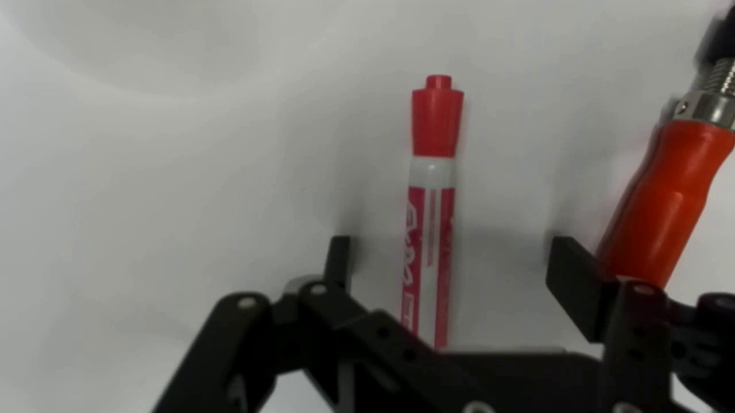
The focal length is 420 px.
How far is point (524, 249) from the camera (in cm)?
17.1
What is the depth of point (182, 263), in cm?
16.2
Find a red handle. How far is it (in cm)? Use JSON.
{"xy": [641, 248], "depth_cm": 15.9}
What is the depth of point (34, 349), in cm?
16.3
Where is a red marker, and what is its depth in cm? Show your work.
Pixel: (437, 99)
Endpoints: (407, 209), (453, 212)
Size in pixels = sqrt((453 - 407)**2 + (212 - 209)**2) = 46 px
Physical size ~ 1.7 cm
Distance from the camera = focal length * physical size / size in pixels = 420 * 1.7 / 46 = 15.5 cm
